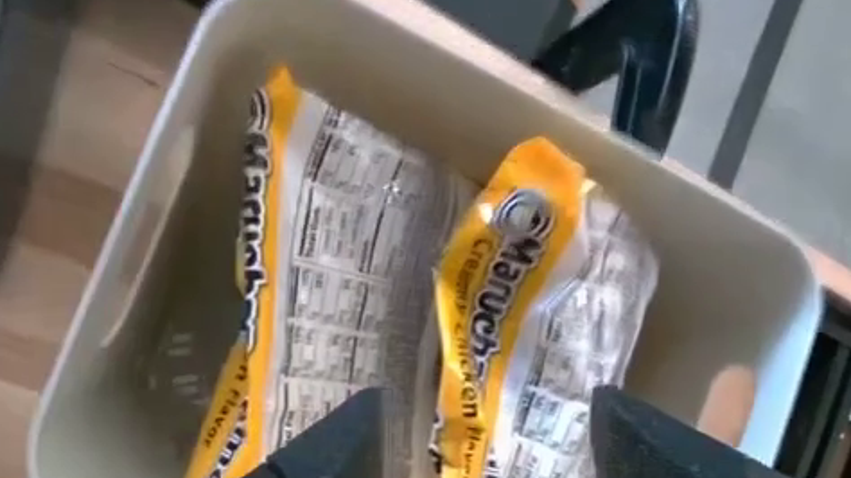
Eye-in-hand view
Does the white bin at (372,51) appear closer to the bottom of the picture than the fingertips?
No.
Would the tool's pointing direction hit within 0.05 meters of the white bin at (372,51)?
no
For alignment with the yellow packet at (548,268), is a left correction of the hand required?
no
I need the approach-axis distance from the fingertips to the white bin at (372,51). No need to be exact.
Around 7 centimeters forward.
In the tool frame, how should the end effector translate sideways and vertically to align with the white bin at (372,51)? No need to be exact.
Go 3 centimeters left and 7 centimeters up.
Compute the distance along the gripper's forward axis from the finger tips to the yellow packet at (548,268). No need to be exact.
Something like 5 centimeters.
